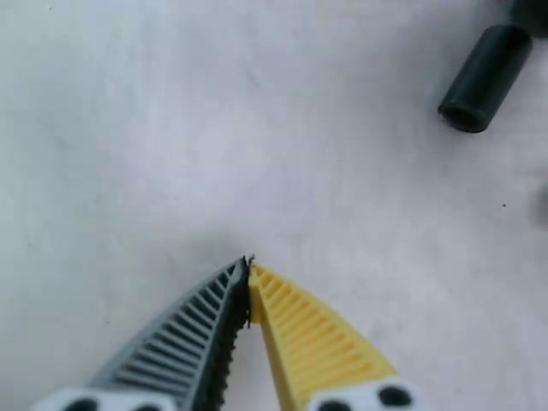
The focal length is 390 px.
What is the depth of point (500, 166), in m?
0.139
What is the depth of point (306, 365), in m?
0.084
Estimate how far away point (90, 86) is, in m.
0.161
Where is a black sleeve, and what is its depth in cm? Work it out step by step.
Position in the image: (487, 77)
Endpoints: (463, 63), (508, 90)
Apparent size = sqrt((508 - 463)^2 + (90 - 63)^2) = 52 px
Real size ≈ 1.7 cm
Depth = focal length * real size / apparent size = 390 * 1.7 / 52 = 12.8 cm
